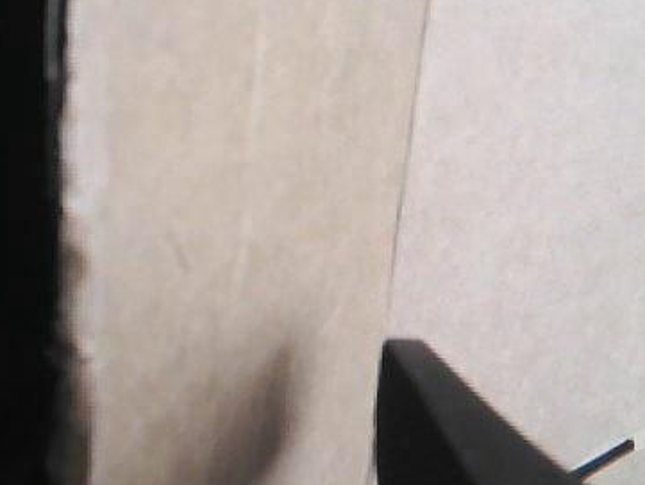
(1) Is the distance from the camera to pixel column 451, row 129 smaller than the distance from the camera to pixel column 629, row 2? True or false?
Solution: true
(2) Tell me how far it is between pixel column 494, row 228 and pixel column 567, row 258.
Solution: around 3.4 cm
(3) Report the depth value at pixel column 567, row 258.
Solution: around 20.9 cm
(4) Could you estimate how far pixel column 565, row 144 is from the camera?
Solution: around 19.4 cm
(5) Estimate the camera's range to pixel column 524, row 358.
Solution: around 20.8 cm
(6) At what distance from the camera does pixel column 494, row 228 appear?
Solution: around 18.3 cm
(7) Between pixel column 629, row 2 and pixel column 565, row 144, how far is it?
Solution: around 3.4 cm
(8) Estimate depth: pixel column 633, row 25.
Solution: around 19.9 cm
